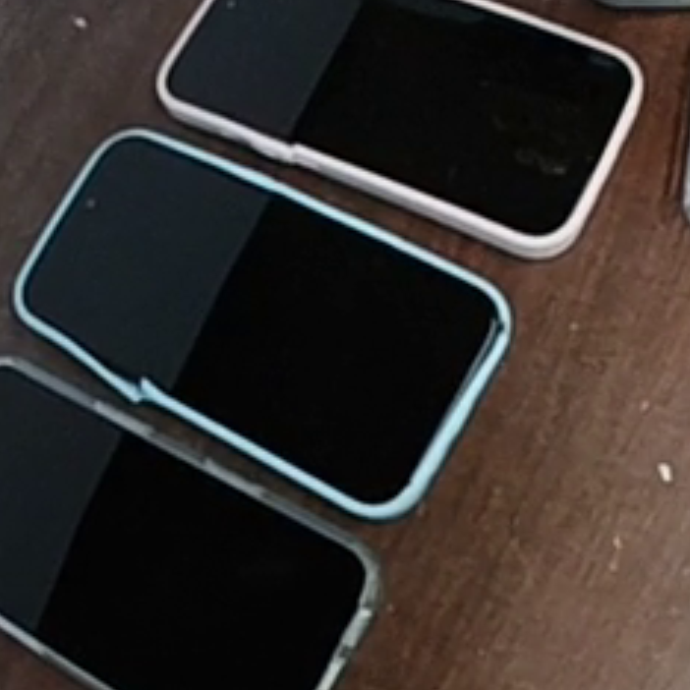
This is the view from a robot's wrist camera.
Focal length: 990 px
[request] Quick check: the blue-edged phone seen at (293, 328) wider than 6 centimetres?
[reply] yep
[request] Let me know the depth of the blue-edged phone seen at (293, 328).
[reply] 28.9 centimetres
